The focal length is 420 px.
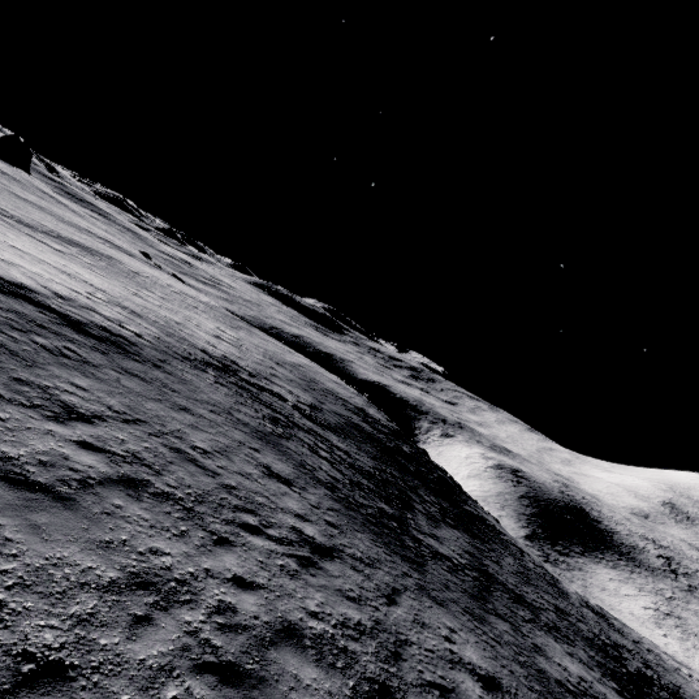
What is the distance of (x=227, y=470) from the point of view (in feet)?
37.0

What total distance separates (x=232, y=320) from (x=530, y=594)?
1198 inches

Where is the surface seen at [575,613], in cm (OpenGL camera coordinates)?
(1389, -1629, -2479)

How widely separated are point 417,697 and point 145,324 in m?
17.4

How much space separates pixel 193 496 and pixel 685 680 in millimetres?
37873

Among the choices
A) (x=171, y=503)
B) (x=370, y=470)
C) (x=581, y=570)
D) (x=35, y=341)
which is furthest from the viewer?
(x=581, y=570)

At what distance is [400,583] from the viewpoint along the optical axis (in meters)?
12.3

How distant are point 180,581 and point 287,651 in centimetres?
215

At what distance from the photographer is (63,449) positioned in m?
7.85

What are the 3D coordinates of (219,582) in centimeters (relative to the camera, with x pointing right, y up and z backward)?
(-230, -415, -725)

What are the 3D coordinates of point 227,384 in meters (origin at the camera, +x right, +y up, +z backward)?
(-5.39, -1.62, -18.37)

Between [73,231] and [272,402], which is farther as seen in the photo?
[73,231]

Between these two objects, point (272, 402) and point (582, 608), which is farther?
point (582, 608)

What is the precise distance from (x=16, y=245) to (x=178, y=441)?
635 inches

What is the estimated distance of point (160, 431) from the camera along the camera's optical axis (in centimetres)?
1093

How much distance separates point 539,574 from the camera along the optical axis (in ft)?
88.5

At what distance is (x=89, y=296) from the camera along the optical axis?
59.9 feet

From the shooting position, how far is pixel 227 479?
1082cm

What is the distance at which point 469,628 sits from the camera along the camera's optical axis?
12.9 meters

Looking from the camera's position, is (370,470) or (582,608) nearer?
(370,470)

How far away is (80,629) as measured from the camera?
197 inches

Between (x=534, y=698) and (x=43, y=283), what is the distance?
2183 centimetres

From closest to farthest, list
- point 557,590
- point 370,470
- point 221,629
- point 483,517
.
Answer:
point 221,629
point 370,470
point 557,590
point 483,517
